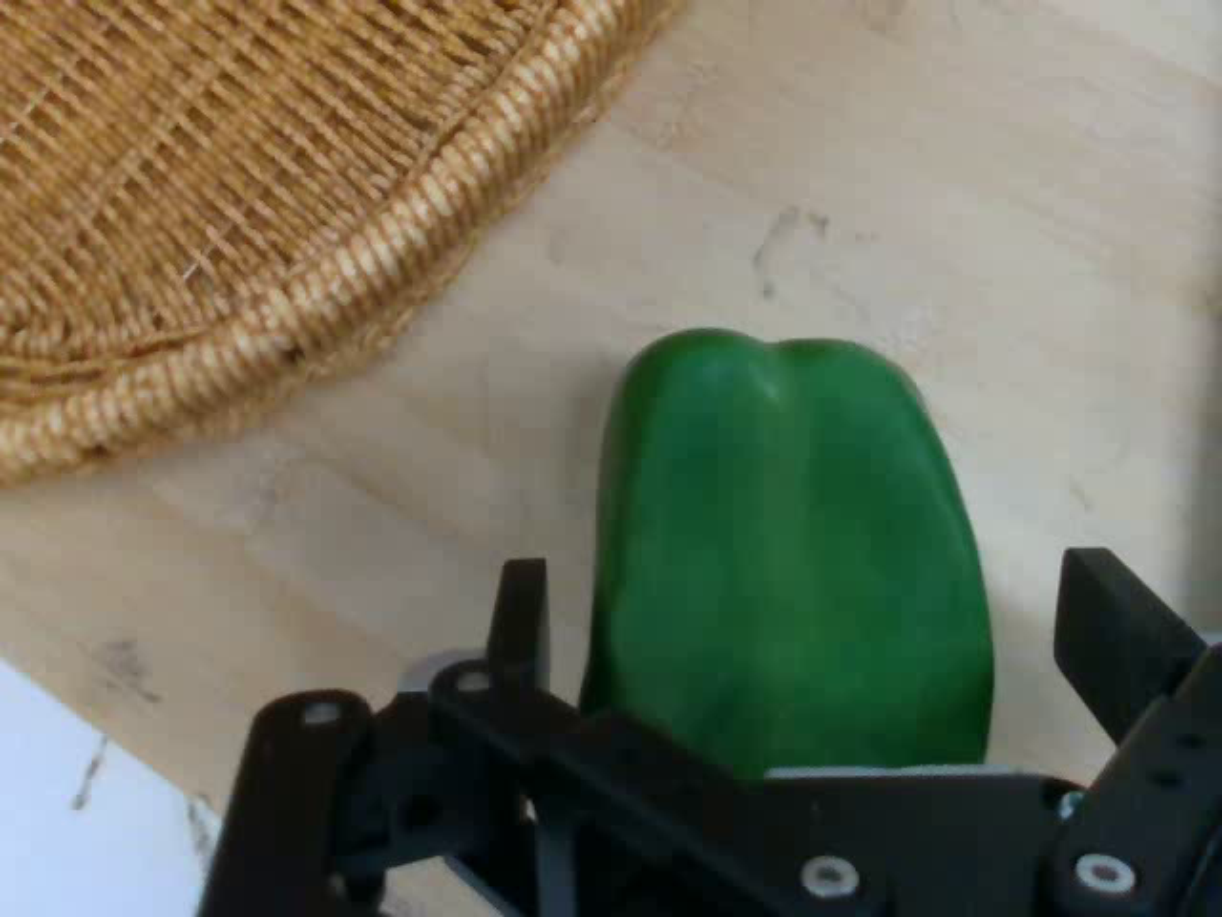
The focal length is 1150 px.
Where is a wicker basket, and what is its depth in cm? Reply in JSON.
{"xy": [230, 190], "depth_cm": 25.2}
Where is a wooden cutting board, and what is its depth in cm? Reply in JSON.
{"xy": [955, 190], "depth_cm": 24.3}
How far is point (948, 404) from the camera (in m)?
0.232
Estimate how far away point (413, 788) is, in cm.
13.2
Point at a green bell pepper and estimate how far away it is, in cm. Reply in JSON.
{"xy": [795, 554], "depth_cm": 17.2}
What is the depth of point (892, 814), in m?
0.111
